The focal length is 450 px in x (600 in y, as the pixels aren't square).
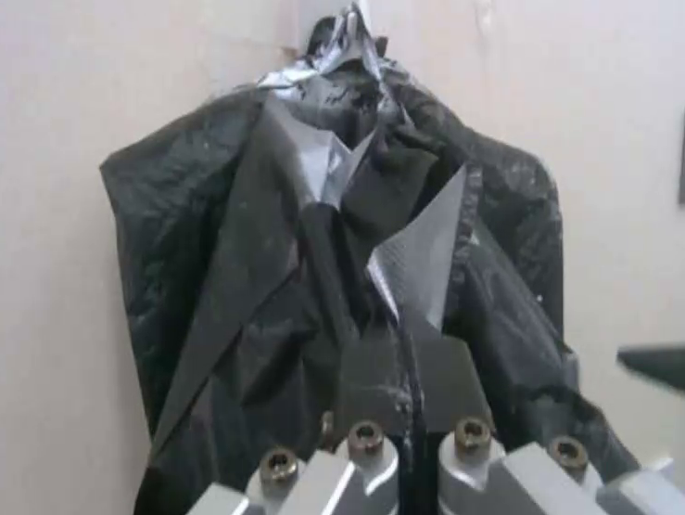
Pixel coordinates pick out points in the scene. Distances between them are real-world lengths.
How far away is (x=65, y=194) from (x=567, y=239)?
1.447 feet

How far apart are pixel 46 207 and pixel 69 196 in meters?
0.01

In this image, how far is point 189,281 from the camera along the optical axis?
0.819 ft

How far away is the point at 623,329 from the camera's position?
520 millimetres

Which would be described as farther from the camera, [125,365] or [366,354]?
[125,365]

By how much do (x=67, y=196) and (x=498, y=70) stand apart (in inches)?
13.30

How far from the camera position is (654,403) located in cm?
57.3

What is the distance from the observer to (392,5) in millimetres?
344

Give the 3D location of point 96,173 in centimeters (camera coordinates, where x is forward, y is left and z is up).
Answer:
(27.6, 14.8, 3.8)

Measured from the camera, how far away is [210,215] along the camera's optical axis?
0.824 feet

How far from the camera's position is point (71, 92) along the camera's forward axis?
10.49 inches

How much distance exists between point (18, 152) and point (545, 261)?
32.3cm

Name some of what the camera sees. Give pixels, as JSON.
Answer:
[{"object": "bag", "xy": [323, 269]}]

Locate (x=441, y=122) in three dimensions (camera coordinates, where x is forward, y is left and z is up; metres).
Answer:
(0.286, -0.064, 0.064)

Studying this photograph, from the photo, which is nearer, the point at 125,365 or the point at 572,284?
the point at 125,365

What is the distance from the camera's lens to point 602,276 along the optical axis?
0.49m

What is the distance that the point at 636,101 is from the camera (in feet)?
1.56

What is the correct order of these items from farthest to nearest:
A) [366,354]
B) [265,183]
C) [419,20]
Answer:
1. [419,20]
2. [265,183]
3. [366,354]
